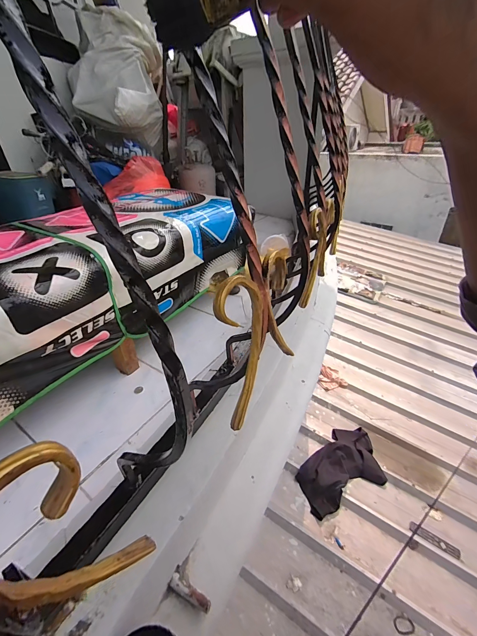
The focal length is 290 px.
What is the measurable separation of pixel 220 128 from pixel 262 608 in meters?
1.580

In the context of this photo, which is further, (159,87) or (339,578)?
(159,87)

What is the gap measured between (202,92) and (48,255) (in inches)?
76.33

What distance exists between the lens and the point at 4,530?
0.487m

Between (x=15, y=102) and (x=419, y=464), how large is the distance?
2858mm

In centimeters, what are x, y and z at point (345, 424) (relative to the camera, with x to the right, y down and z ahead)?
(67.4, 66.9, 183.9)

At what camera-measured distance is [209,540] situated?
0.510m

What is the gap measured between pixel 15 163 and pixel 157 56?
110.9 centimetres

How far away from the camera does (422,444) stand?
178.4cm

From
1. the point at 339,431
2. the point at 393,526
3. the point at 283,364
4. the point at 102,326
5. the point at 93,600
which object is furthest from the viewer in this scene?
the point at 339,431

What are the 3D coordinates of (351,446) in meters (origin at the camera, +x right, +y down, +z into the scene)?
(0.638, 0.722, 1.650)

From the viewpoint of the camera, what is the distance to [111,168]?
1512 millimetres

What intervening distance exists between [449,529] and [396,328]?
1.550 metres

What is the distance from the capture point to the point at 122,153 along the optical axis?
1.728 m

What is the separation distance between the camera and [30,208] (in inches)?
56.64

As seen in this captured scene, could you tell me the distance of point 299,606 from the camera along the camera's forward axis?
3.819 ft

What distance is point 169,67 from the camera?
1.911 m

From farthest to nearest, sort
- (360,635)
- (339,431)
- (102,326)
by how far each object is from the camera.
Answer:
(339,431), (360,635), (102,326)

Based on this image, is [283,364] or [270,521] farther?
[270,521]

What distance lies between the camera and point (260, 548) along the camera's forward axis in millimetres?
1276

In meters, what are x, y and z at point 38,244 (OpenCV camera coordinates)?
(-0.435, -0.160, 0.636)

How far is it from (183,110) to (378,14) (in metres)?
2.430

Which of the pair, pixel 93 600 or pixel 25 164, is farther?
pixel 25 164
